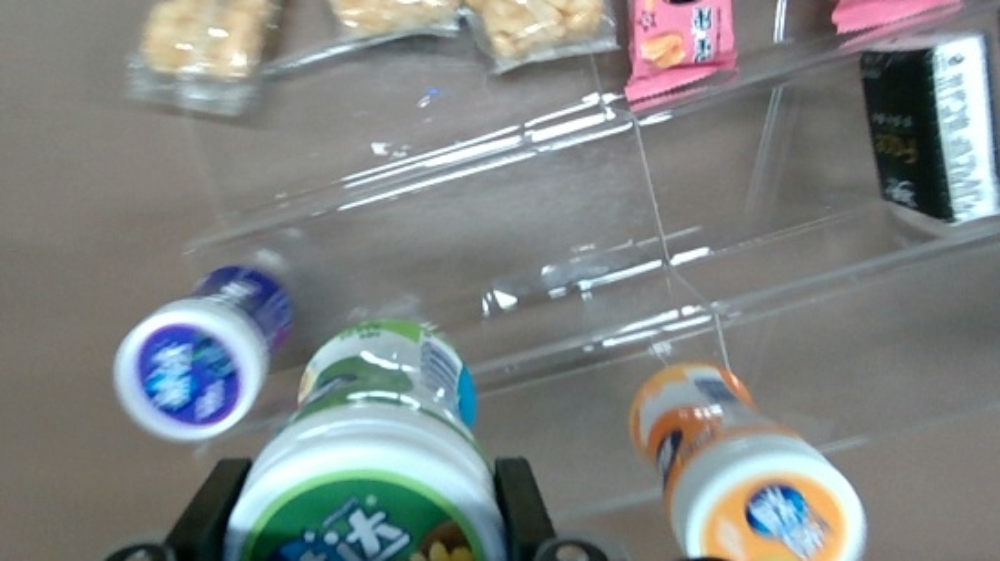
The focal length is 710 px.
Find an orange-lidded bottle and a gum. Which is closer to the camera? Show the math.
Orange-lidded bottle: at (754, 490), depth ≈ 21.5 cm
Gum: at (370, 547), depth ≈ 12.8 cm
Compare the depths: 12.8 < 21.5
Closer: gum
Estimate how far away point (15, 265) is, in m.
0.45
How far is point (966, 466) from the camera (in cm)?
45.6
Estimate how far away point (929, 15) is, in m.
0.35
